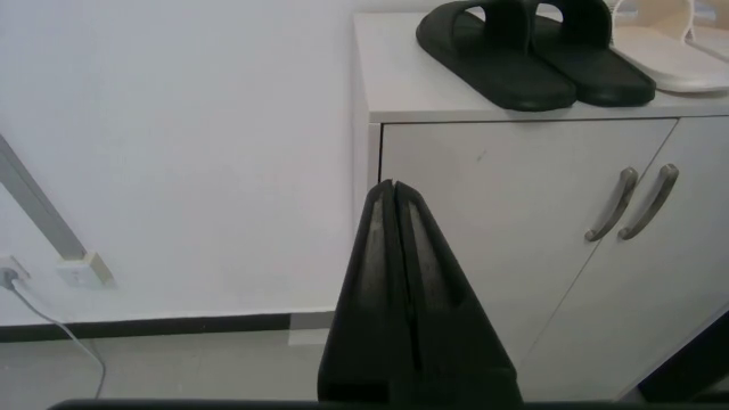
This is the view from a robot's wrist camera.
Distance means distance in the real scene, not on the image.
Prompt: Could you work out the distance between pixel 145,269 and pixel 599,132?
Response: 81.3 centimeters

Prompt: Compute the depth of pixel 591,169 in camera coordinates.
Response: 32.7 centimeters

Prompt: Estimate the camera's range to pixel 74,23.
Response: 47.0 centimeters

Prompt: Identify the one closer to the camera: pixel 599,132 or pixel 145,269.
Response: pixel 599,132

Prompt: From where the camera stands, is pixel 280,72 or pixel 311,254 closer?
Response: pixel 280,72

